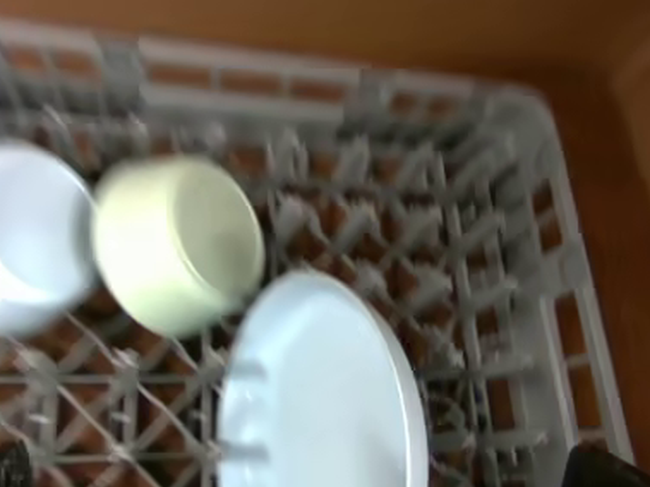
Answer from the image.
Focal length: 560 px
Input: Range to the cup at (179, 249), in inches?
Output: 12.6
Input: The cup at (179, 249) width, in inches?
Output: 4.3
